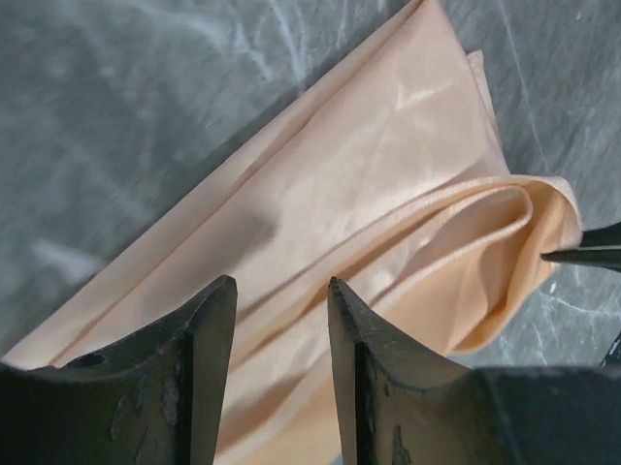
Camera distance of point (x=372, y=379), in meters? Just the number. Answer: 0.068
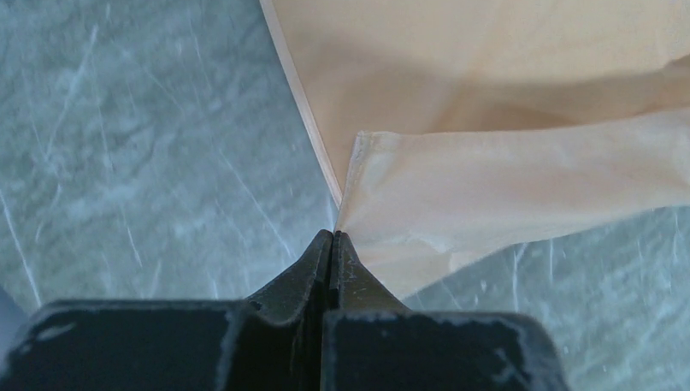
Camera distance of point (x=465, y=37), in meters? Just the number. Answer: 0.240
